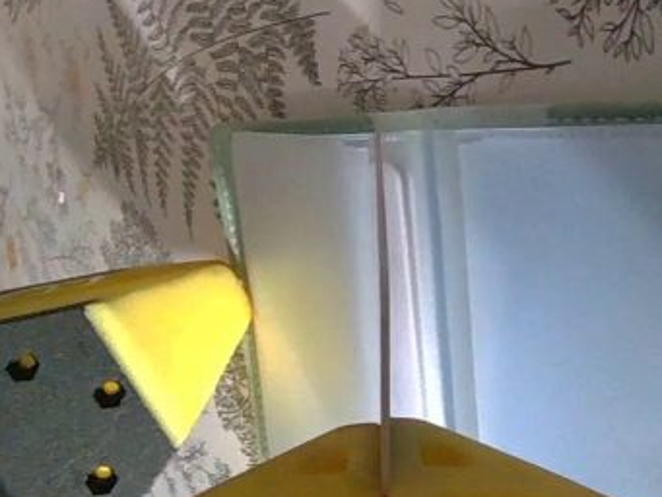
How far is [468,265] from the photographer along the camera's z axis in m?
0.13

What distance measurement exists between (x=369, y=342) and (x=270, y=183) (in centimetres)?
4.7

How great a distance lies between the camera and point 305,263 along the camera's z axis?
0.18 m

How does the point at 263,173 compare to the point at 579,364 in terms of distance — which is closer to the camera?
the point at 579,364

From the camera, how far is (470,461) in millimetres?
81

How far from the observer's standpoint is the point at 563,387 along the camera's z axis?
0.401 ft

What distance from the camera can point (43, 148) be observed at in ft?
1.14

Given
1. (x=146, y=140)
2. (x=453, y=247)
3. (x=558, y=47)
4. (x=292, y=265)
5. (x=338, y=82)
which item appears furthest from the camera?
(x=146, y=140)

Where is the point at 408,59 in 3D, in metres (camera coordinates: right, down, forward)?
(0.015, -0.036, 0.142)

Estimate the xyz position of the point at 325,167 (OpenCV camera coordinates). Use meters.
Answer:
(-0.001, -0.018, 0.164)

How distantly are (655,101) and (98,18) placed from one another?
0.22 metres

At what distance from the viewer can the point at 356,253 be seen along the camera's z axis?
161 mm

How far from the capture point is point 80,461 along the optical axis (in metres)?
0.16

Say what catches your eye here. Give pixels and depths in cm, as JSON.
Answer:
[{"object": "credit card", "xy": [381, 255], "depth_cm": 15.2}]

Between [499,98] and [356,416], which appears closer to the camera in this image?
[499,98]

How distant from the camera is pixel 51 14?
1.012ft

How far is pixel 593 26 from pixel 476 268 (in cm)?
4.6
